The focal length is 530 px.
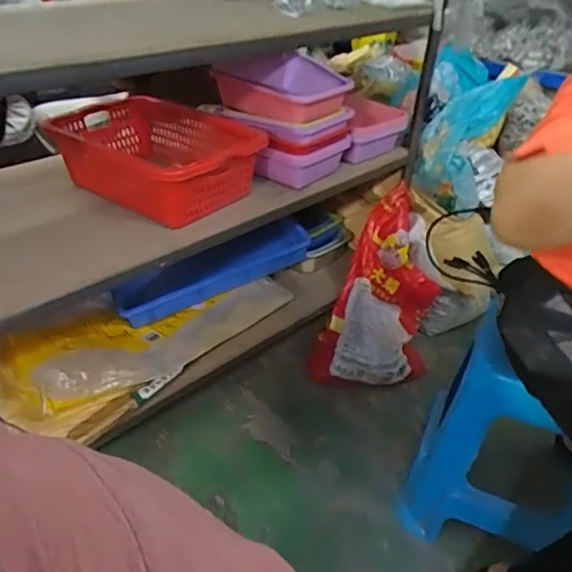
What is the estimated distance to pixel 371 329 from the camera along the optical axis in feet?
4.89

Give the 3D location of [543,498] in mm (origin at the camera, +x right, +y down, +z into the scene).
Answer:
(631, 521, 1307)

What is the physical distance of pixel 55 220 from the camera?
108.7 cm

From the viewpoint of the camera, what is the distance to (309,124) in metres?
1.19

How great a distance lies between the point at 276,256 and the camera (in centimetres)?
144.4

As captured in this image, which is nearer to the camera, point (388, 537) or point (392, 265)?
point (388, 537)

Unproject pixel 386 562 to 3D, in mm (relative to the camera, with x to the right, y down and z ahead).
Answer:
(219, 602, 1159)

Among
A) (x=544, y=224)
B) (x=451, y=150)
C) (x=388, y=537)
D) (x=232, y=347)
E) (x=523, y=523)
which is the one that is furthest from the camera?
(x=451, y=150)

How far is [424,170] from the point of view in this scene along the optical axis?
149.8cm

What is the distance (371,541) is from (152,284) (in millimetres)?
816

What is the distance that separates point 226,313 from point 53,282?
0.52 metres

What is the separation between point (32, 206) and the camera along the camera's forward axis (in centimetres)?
114.1

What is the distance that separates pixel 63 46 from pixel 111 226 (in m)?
0.35

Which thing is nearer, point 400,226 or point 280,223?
point 280,223

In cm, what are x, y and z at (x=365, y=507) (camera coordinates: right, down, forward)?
(18.4, 51.6, 124.2)

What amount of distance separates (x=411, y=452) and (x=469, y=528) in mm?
205

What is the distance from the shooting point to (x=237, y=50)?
0.93 meters

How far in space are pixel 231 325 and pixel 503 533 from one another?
0.75m

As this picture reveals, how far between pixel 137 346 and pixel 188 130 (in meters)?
0.54

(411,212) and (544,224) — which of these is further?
(411,212)

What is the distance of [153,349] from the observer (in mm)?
1297

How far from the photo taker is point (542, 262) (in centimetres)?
78.0

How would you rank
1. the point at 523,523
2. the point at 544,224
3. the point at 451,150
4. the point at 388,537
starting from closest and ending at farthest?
the point at 544,224 < the point at 523,523 < the point at 388,537 < the point at 451,150
